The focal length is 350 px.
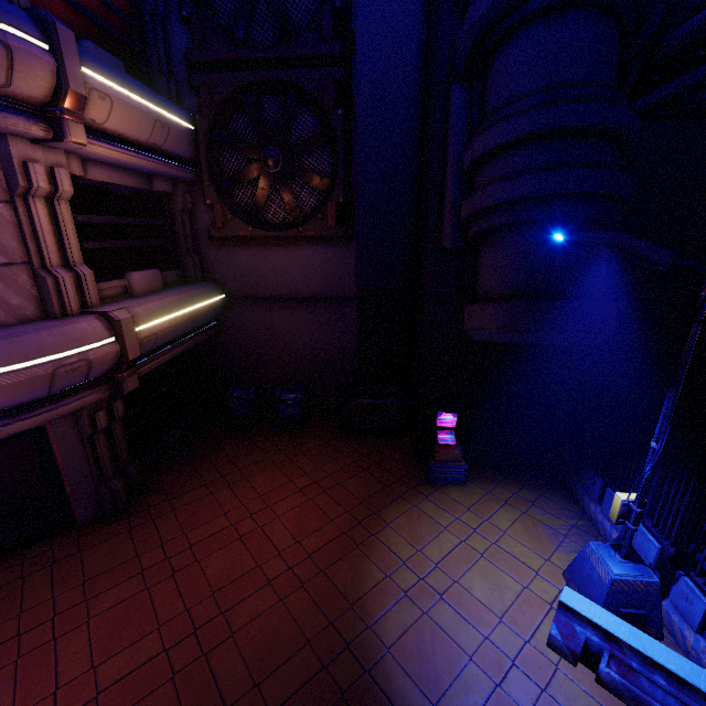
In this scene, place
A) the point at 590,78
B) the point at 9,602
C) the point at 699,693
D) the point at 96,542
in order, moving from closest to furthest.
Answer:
the point at 699,693, the point at 590,78, the point at 9,602, the point at 96,542

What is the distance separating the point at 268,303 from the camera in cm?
1178

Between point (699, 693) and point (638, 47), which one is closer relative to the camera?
point (699, 693)

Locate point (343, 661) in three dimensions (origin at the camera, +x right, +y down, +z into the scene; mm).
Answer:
(-142, 4664, 5340)

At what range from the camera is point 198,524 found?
310 inches

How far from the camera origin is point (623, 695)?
481cm

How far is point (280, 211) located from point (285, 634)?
32.6ft

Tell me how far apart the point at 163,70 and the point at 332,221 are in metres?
6.05

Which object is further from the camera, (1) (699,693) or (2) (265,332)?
(2) (265,332)

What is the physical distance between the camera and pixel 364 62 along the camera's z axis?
31.6 ft

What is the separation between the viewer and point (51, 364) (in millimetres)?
5910

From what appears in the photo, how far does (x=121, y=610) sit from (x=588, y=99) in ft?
37.2

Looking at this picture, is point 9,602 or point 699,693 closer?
point 699,693

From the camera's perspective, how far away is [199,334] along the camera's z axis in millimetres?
10867

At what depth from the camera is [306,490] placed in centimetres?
889

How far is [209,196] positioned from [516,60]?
7930mm

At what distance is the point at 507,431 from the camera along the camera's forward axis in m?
9.52

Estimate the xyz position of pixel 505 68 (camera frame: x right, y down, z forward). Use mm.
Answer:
(2686, -4995, 6207)

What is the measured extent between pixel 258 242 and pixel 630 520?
1052 centimetres

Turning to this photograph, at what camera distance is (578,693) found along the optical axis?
4.95m

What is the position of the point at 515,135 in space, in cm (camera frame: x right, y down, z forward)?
(265, -355, 575)

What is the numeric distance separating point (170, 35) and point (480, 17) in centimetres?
853

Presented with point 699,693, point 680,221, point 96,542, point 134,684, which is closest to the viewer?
point 699,693
